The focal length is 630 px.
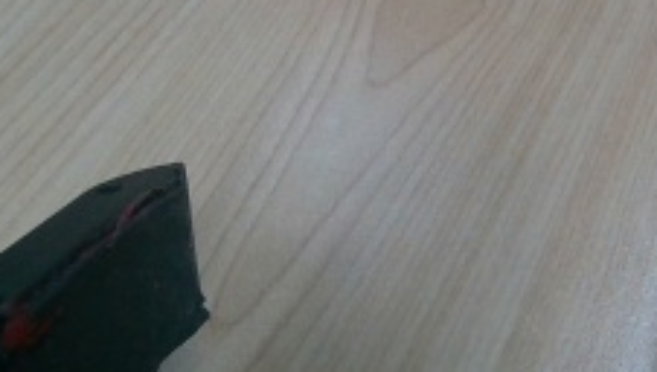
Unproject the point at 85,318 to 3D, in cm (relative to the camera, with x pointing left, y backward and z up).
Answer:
(2.6, -7.4, -1.4)

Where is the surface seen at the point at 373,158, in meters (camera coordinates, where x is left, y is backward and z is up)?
(-0.009, -0.128, 0.006)

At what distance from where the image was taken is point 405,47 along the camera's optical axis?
0.142 metres

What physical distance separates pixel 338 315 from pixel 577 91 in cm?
6.8

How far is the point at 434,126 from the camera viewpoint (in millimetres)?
129

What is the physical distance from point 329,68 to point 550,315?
7.2 cm

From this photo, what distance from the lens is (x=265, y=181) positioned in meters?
0.129

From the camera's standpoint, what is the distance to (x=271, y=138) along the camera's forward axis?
0.442ft

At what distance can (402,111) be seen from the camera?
0.132 metres

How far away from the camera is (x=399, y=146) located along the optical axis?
128mm

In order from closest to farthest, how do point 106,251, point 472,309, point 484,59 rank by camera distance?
point 106,251, point 472,309, point 484,59

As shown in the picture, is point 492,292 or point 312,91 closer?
point 492,292

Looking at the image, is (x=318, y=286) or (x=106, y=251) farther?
(x=318, y=286)

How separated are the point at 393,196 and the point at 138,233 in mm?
54

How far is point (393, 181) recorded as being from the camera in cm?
12.4

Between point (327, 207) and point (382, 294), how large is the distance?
0.021 m

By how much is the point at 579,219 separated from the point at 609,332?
0.86 inches

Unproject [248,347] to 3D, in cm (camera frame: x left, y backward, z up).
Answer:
(1.3, -11.2, -2.8)

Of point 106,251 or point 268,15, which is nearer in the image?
point 106,251

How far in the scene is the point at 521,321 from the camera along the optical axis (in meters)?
0.105

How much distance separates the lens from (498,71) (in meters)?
0.134

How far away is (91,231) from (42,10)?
11.0 cm

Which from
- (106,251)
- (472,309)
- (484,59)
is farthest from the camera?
(484,59)
